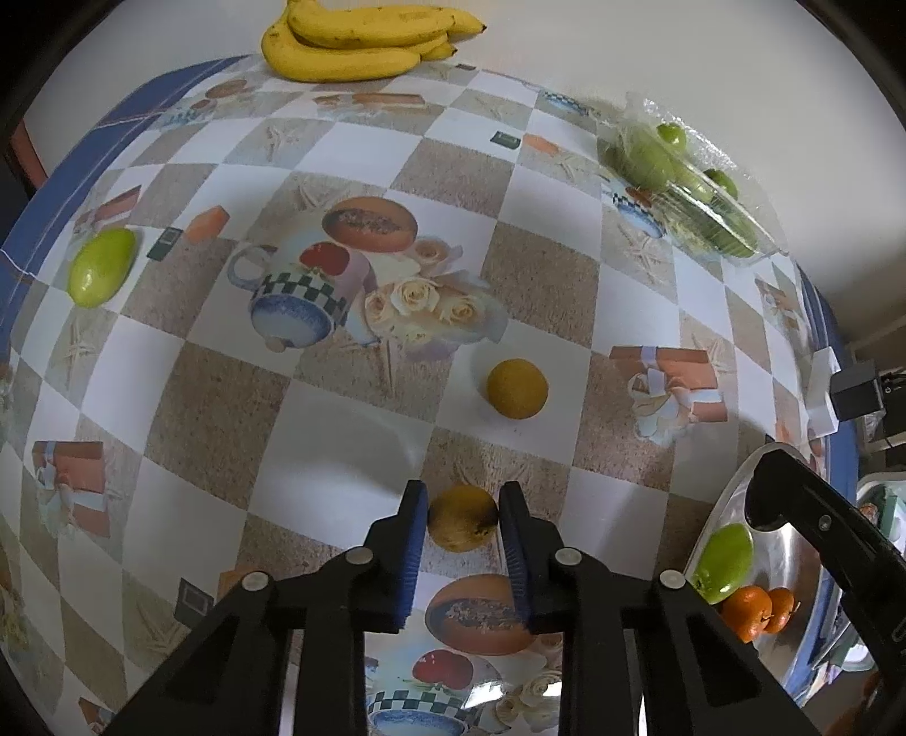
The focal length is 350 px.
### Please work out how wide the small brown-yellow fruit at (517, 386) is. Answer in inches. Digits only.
1.0

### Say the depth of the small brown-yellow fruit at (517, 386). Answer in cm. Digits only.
13.8

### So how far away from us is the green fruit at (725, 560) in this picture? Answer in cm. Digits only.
12.6

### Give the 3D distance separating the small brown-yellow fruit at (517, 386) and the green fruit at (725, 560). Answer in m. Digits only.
0.145

